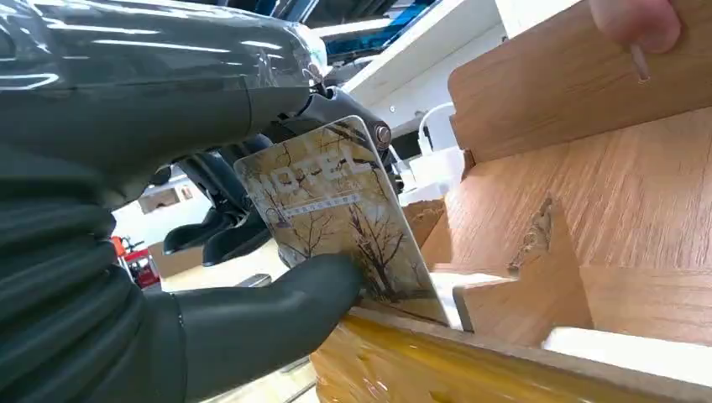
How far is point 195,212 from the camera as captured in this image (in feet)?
4.53

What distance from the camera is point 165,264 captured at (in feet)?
3.90

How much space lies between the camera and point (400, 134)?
0.61 metres
